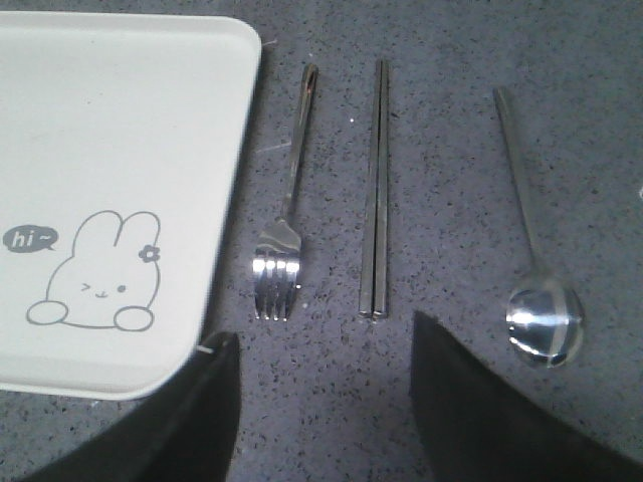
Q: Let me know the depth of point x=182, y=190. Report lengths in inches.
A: 11.6
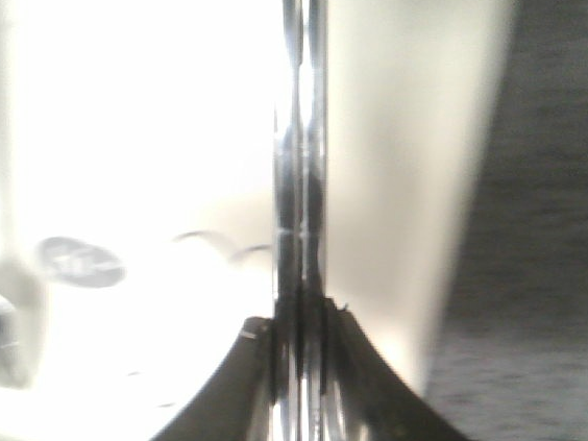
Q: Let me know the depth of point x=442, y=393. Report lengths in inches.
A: 6.8
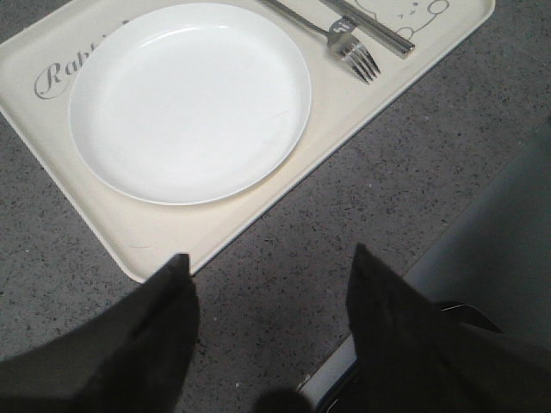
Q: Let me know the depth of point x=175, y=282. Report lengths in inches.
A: 3.7
